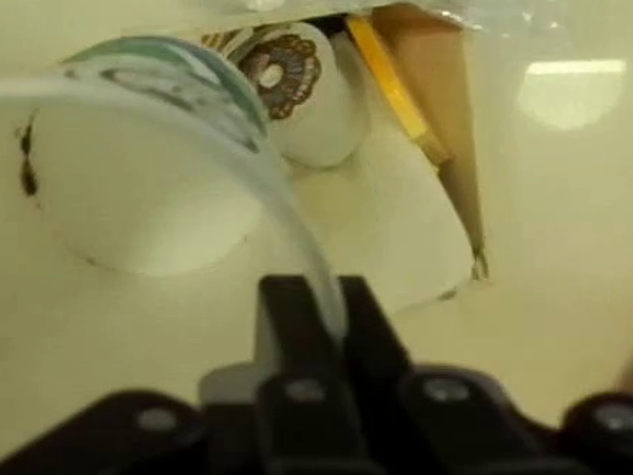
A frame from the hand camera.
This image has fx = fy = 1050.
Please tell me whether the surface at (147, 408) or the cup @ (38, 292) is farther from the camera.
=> The cup @ (38, 292)
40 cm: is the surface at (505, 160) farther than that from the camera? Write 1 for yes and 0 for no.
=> 1
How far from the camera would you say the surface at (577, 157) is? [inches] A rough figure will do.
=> Roughly 23 in
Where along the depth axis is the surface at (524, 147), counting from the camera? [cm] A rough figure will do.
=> Roughly 57 cm
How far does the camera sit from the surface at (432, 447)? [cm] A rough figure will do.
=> Roughly 12 cm
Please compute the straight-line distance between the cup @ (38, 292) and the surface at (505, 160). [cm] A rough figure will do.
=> Roughly 38 cm
